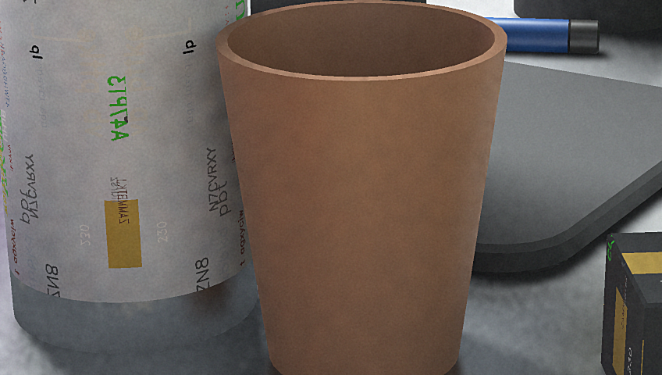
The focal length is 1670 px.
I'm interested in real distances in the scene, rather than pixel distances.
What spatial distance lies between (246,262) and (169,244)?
0.100 ft

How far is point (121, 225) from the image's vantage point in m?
0.429

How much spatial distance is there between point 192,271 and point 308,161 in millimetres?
65

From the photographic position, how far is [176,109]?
42.2 centimetres

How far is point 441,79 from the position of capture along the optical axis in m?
0.383

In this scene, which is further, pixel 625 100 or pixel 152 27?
pixel 625 100

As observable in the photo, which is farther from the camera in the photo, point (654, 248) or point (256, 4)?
point (256, 4)

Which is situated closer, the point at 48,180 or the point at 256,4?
the point at 48,180

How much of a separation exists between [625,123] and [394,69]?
0.160 metres

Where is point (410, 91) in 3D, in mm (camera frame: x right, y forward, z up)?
(18, 381, 22)

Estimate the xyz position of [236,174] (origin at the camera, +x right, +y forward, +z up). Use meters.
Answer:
(-0.025, 0.444, 0.003)

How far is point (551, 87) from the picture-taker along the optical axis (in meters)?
0.620

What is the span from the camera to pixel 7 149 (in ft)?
1.436

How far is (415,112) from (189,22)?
69 mm

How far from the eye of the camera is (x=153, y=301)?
1.436 feet

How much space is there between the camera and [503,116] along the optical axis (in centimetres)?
58.9

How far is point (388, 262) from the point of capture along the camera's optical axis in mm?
401
